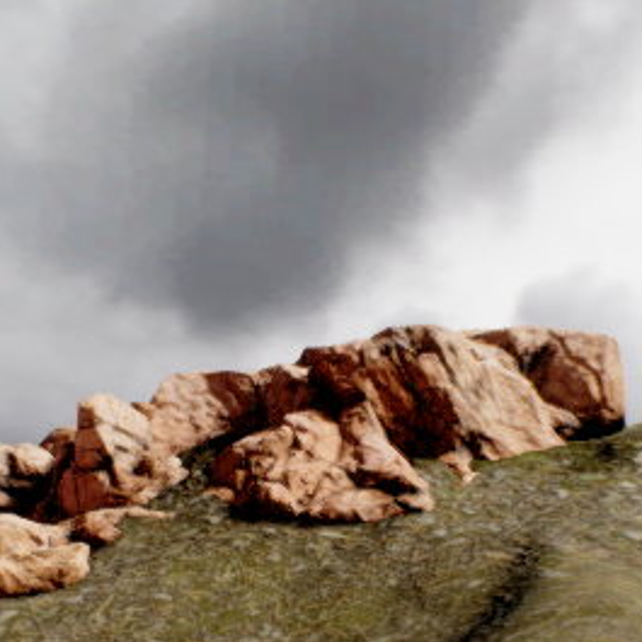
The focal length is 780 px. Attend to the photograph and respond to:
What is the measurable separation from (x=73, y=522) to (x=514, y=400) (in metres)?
33.3

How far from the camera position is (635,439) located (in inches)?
2120

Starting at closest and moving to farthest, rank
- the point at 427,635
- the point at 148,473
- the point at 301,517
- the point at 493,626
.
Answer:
the point at 493,626 < the point at 427,635 < the point at 301,517 < the point at 148,473

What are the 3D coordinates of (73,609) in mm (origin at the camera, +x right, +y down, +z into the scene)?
(-12110, 14149, 35463)

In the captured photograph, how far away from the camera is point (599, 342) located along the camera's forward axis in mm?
64400

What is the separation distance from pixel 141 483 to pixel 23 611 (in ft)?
60.4

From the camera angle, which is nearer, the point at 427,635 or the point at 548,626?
the point at 548,626

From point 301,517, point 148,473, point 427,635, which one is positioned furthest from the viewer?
point 148,473

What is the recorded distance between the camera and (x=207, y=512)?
1877 inches

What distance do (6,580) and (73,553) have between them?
4.58m

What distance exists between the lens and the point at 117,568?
40.4m

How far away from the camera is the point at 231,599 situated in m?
36.3

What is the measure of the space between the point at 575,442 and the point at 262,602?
3176 cm

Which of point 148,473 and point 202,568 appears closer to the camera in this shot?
point 202,568

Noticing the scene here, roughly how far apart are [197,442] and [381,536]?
70.9 ft

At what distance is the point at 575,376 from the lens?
62453 millimetres

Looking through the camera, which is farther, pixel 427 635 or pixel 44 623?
pixel 44 623

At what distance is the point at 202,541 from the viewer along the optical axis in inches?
1722

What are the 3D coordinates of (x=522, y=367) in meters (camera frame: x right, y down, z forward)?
(15.99, 4.31, 62.85)

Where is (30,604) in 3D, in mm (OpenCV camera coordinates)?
(-14705, 14360, 36620)

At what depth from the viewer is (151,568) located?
40.1 metres

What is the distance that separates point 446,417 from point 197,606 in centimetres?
2560

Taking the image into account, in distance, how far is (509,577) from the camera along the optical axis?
105 ft
